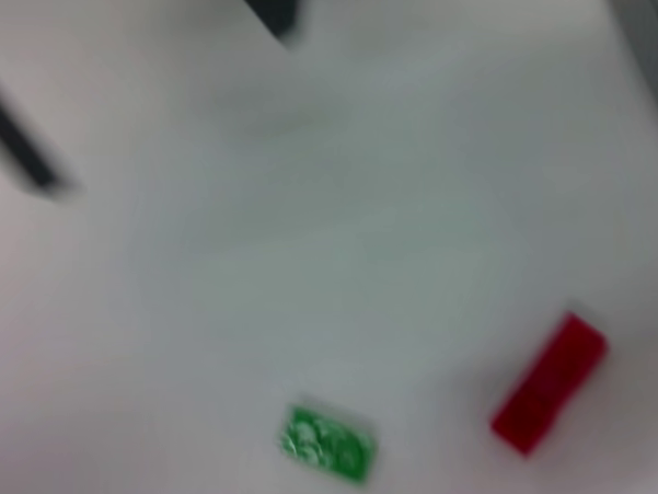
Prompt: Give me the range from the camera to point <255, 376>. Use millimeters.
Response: 256

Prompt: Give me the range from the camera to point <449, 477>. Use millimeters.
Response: 235

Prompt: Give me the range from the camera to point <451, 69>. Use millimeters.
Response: 291

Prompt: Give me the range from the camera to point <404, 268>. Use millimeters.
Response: 263

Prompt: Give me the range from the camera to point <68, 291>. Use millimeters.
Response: 280

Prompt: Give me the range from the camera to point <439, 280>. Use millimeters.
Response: 260

